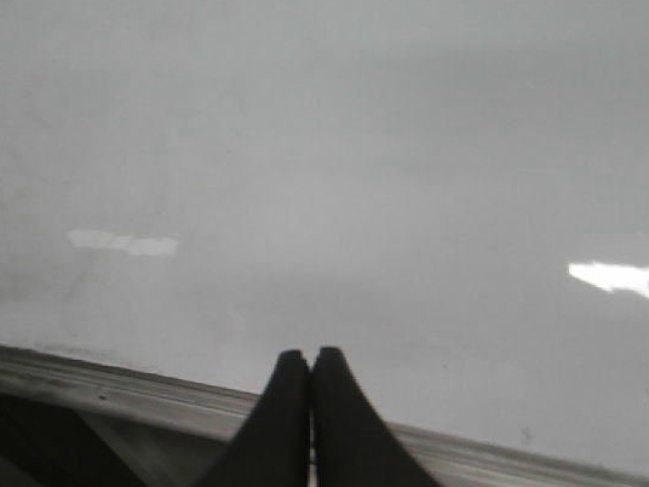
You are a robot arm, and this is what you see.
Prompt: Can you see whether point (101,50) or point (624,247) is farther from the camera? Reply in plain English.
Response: Probably point (101,50).

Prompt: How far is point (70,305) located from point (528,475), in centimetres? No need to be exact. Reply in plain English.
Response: roughly 19 cm

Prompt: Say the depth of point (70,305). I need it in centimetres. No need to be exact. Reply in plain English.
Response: Around 25 cm.

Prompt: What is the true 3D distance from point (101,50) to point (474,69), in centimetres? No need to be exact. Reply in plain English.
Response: About 14 cm, straight-line.

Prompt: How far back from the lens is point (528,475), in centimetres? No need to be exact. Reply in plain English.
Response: Somewhere near 20 cm.

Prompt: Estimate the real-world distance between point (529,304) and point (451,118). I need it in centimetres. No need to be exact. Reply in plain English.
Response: Somewhere around 7 cm.

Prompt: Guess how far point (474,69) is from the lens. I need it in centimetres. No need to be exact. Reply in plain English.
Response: It's roughly 20 cm from the lens.

